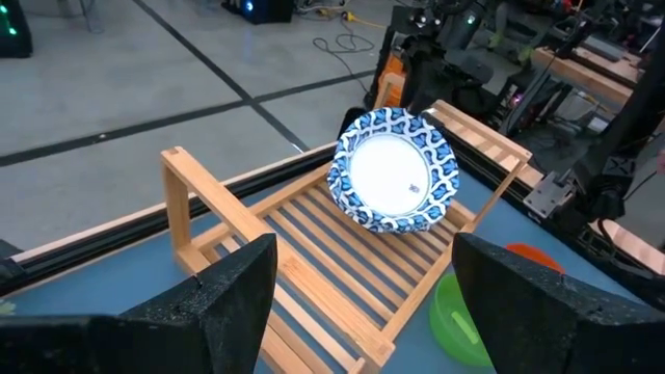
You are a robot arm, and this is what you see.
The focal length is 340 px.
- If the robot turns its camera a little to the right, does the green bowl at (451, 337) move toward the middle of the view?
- yes
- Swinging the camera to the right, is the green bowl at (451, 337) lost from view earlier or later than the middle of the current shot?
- later
